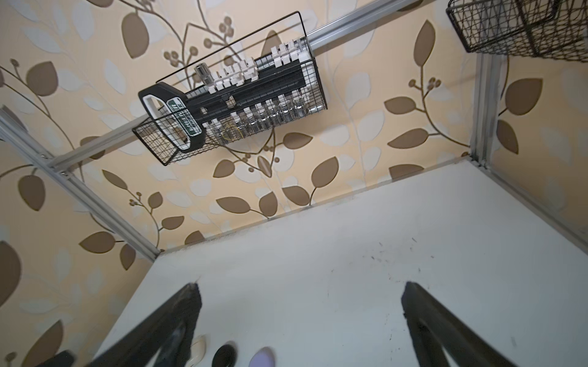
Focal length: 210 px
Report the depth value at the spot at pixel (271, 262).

Roughly 22.3 in.

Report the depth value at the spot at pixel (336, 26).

Roughly 17.0 in.

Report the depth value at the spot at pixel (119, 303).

Roughly 27.8 in.

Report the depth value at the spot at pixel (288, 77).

Roughly 13.8 in.

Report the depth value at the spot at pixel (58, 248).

Roughly 23.8 in.

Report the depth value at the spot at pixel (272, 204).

Roughly 28.1 in.

